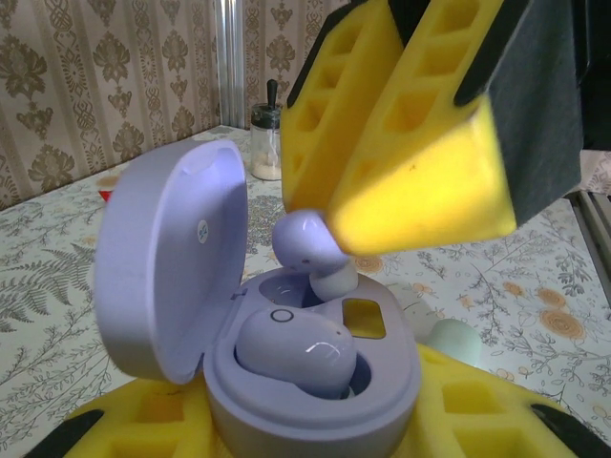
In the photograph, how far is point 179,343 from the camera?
0.212ft

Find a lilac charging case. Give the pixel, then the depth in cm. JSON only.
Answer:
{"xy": [314, 382], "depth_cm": 5.9}

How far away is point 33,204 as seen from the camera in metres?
0.489

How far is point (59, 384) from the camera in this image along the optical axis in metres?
0.272

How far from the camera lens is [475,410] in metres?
0.067

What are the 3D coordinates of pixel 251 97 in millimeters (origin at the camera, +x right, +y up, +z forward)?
(-131, 301, 848)

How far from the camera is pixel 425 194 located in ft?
0.242

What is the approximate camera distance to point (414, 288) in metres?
0.394

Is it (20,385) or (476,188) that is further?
(20,385)

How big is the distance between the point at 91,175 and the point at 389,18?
621mm

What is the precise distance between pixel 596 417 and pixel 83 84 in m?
0.708

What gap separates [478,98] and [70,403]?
1.033ft

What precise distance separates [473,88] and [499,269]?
42.3cm

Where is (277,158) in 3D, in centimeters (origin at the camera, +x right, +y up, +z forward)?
(-5.0, 11.2, 59.2)

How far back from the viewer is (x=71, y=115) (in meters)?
0.540

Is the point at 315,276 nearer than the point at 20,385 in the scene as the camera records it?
Yes

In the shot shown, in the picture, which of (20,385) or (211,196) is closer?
(211,196)

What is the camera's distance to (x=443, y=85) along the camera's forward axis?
7.1 centimetres
